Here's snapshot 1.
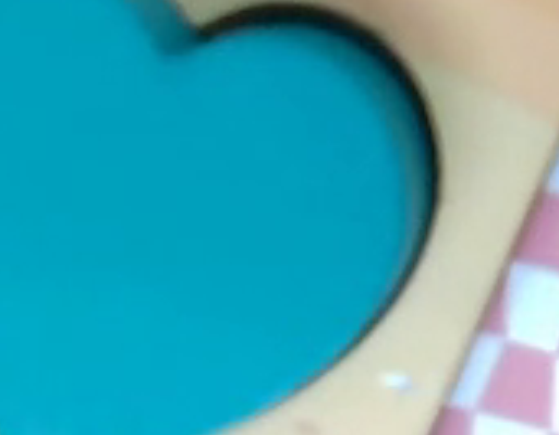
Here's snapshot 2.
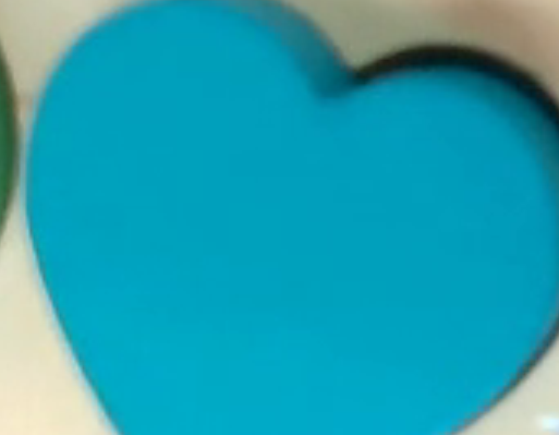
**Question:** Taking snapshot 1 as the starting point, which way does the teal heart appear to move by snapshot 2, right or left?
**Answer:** right

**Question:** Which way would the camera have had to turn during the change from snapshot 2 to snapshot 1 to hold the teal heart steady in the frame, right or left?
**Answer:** left

